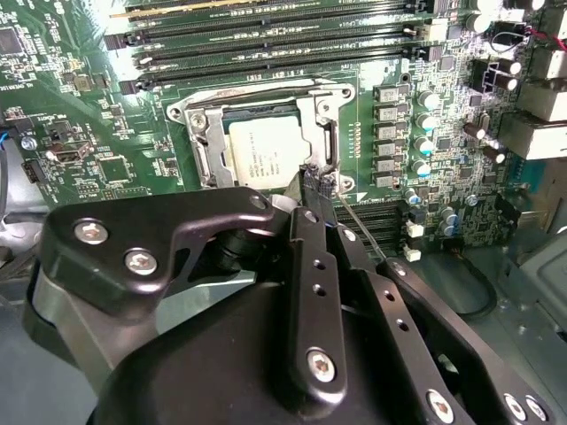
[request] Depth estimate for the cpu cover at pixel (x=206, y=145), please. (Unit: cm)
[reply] ~20 centimetres
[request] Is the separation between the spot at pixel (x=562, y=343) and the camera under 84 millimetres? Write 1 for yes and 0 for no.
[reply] 0
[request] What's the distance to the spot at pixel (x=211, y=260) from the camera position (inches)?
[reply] ~4 inches
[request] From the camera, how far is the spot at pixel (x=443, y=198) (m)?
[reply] ~0.23 metres
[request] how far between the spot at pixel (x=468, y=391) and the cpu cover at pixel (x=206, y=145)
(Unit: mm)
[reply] ~164 millimetres
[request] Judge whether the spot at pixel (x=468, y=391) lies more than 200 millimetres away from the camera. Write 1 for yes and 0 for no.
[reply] 0
